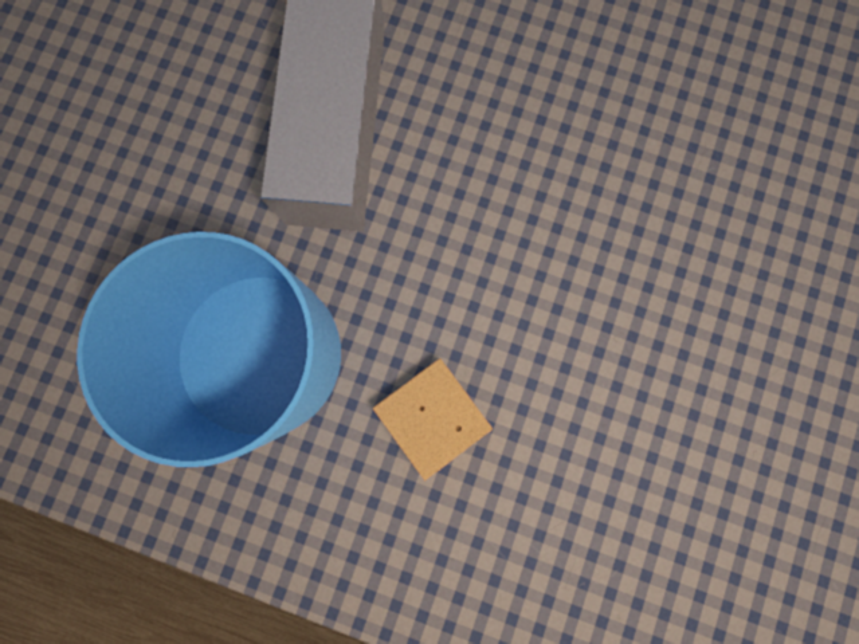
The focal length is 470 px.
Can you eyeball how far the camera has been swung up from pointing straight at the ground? 7°.
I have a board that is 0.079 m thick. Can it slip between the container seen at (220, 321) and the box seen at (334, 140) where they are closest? Nope.
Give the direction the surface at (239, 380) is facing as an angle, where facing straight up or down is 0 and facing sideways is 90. 0°.
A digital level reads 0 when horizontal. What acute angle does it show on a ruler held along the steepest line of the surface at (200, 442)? 88°.
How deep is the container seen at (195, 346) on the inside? 0.100 m.
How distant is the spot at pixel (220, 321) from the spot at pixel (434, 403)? 0.179 m.
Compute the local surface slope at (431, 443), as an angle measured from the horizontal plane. 0°.
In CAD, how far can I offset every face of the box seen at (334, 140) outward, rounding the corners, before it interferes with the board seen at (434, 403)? 0.119 m.
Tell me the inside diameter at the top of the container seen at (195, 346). 0.127 m.
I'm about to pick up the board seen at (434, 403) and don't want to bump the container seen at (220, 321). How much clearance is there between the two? 0.035 m.
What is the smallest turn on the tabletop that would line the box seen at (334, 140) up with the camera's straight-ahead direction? 3°.
